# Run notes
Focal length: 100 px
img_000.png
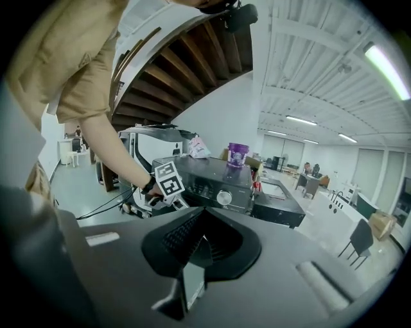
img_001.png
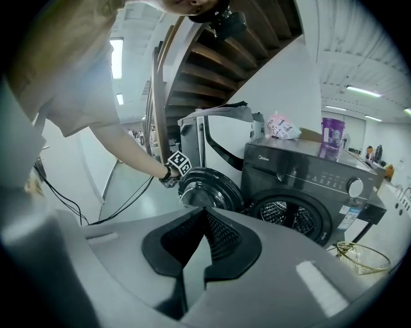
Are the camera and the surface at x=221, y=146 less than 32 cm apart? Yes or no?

No.

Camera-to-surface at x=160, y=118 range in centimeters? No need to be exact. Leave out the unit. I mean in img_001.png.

132

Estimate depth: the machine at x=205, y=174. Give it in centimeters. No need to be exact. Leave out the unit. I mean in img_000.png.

47

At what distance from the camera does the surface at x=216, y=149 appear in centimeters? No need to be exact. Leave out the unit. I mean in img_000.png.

188

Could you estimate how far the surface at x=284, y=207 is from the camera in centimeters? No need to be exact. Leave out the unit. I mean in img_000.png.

68

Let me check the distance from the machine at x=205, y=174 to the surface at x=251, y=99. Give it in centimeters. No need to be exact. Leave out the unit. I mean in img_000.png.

175

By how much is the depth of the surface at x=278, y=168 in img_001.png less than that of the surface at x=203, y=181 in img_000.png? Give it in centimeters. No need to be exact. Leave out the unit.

10

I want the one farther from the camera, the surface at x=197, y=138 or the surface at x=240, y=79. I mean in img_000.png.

surface at x=240, y=79

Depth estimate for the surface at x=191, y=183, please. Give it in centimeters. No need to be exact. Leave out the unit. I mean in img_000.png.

45

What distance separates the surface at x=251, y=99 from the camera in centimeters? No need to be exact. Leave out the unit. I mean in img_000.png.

151

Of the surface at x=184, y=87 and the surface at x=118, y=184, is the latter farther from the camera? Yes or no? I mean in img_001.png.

Yes.

